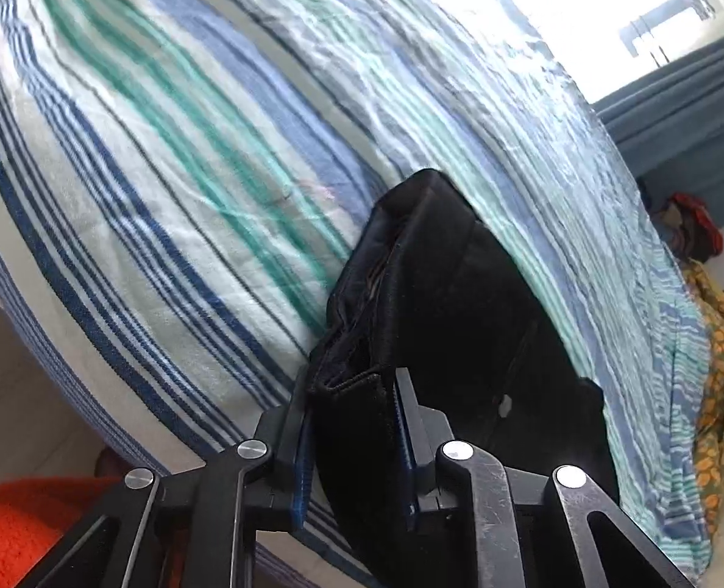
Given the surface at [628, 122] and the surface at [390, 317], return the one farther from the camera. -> the surface at [628, 122]
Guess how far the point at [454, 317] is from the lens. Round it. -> 16 centimeters
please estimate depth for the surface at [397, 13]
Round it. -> 35 centimeters
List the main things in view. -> Striped cloth, black fabric item, gripper jaws, orange-red fabric, yellow patterned cloth
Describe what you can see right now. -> A black fabric item, possibly a bag or folded garment, lies on a striped cloth in white, blue and green, with my gripper's jaws around one edge of it. Something bright orange-red is at the lower left, and a yellow patterned cloth and a dark red item are at the right. A bright area shows at the top right.
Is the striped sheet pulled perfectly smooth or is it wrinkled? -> Wrinkled
